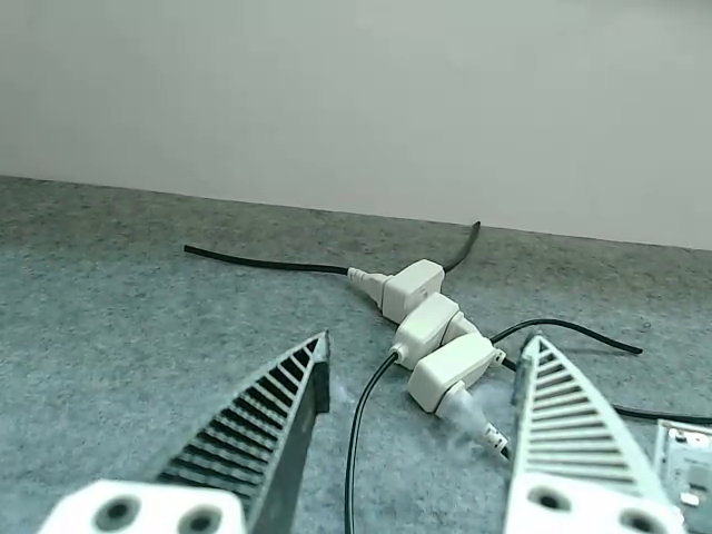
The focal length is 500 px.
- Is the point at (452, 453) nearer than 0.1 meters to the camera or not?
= no
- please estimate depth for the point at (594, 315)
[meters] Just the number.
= 0.379
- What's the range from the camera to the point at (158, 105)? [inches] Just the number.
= 16.8
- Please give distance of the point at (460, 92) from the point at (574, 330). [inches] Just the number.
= 8.3
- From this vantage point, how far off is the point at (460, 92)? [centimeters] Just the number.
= 41.9
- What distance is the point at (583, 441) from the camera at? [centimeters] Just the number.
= 8.5
